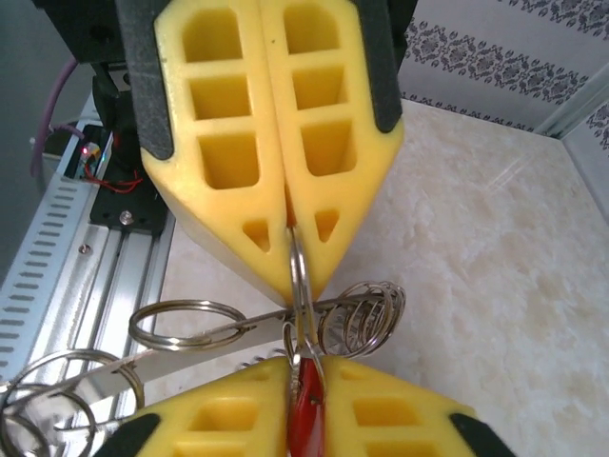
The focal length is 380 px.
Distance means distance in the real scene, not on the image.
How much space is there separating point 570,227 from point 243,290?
0.557m

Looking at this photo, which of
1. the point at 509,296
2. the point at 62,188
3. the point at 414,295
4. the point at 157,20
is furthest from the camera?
the point at 509,296

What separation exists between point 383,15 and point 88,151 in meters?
0.427

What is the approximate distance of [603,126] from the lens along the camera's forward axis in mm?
726

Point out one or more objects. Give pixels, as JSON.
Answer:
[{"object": "red key", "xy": [305, 419]}]

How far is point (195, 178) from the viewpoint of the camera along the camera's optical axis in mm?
68

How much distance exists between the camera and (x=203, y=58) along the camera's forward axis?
0.246 ft

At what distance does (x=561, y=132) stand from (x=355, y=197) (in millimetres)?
936

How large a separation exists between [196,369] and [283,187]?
30.5 centimetres

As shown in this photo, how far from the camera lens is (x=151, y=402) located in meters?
0.307

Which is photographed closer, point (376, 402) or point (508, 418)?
point (376, 402)

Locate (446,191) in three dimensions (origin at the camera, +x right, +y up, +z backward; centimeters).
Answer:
(21.5, 6.2, -56.5)

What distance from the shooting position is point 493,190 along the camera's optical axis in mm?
601

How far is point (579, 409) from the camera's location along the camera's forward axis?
428mm

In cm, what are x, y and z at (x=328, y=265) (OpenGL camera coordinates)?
(0.5, -0.6, -7.1)

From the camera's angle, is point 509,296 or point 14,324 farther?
point 509,296

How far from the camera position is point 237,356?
0.347m

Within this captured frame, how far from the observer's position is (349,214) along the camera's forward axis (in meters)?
0.071
